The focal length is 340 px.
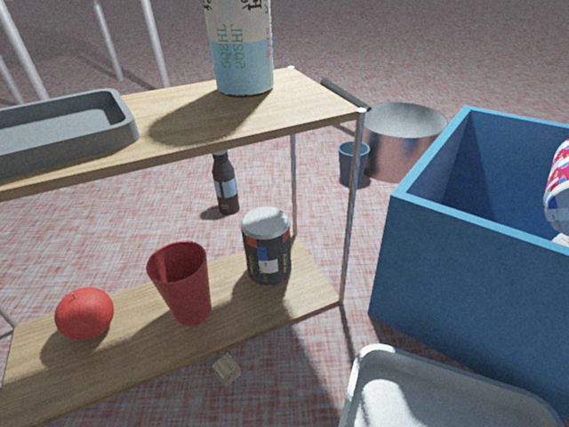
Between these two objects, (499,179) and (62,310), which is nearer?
(62,310)

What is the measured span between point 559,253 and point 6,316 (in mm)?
678

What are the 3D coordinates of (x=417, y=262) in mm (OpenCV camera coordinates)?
(157, 58, 402)

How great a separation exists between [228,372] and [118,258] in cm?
32.6

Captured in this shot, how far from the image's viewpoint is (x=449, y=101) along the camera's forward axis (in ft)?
3.732

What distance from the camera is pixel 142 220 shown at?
70.7 centimetres

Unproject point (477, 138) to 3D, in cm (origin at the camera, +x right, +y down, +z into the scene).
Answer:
(31.8, -12.4, 56.1)

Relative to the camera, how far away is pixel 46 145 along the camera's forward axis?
0.856 feet

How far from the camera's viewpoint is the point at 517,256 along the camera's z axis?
32.4cm

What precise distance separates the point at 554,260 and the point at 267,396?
0.344 metres

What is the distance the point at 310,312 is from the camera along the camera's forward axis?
1.671ft

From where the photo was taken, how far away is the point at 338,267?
0.587m

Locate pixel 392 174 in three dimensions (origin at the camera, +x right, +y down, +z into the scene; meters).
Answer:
(0.242, -0.087, 0.764)

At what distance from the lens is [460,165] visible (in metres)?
0.602

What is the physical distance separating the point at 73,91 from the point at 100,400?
4.390 feet

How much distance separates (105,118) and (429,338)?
0.470 meters

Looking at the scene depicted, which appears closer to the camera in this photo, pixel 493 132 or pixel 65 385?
pixel 65 385

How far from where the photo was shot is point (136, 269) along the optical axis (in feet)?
1.971

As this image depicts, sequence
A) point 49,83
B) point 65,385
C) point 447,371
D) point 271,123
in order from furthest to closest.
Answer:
point 49,83
point 65,385
point 447,371
point 271,123

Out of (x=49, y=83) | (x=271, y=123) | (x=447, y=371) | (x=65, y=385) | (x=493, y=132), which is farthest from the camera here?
(x=49, y=83)

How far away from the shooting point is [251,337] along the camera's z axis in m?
0.483

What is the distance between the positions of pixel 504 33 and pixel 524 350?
2081 millimetres
